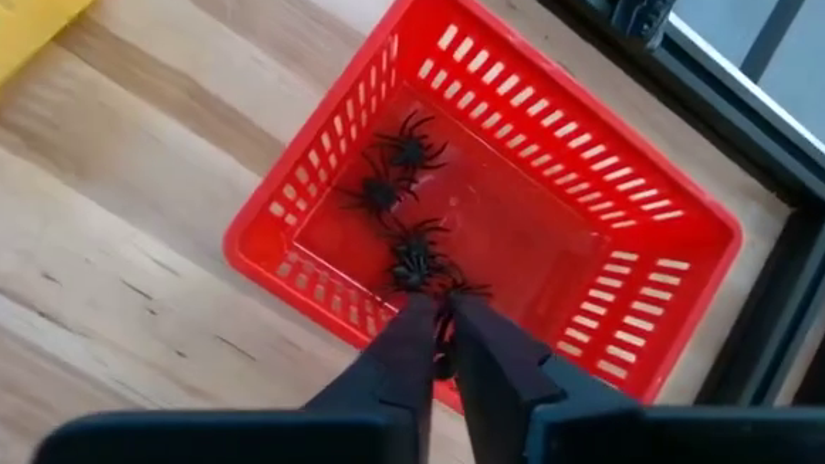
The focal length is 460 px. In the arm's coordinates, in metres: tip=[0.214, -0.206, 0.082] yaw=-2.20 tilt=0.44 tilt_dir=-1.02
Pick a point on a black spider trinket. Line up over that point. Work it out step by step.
Black spider trinket: pixel (423, 268)
Going straight down, the gripper lands at: (393, 286)
Offset right in the image ≈ 0.013 m
Offset up in the image ≈ 0.007 m
Image right, in the arm's axes = (cos(yaw), sin(yaw)) = (cos(-2.20), sin(-2.20)) = (-0.589, -0.808)
Image up, in the arm's axes = (-sin(yaw), cos(yaw)) = (0.808, -0.589)
Move = offset right · image right + offset up · image up = 0.013 · (-0.589, -0.808) + 0.007 · (0.808, -0.589) = (-0.002, -0.015) m
Target = tip + move = (0.214, -0.206) + (-0.002, -0.015) = (0.212, -0.221) m
Length of the move = √((-0.002)² + (-0.015)²) = 0.015 m
Lined up already (within 0.02 m)? 0.015 < 0.02, so yes
